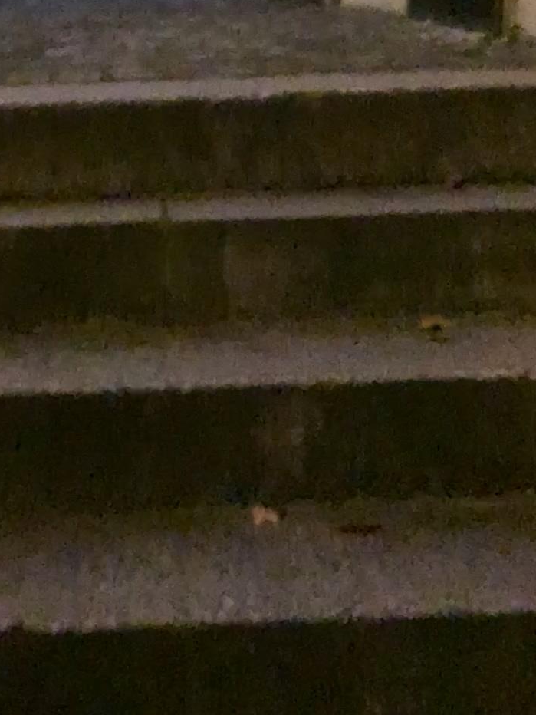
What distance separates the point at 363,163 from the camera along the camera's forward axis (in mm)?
2068

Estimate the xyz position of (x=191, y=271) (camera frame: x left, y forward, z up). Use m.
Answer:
(0.11, 1.80, 0.12)

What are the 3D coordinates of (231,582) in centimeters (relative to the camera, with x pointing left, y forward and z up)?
(4, 134, -24)

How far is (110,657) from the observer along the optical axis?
1267 mm

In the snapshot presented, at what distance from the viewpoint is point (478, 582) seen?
1.35 m

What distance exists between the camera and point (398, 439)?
1.56 metres

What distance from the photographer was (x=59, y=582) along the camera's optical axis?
4.34 ft

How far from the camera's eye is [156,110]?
2.07 meters

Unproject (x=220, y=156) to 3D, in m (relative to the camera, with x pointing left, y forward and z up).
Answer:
(0.08, 2.05, 0.34)

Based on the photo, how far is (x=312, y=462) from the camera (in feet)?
5.08

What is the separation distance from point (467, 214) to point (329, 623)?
82cm

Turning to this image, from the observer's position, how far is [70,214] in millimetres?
1811

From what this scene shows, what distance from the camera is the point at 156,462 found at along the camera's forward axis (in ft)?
5.04
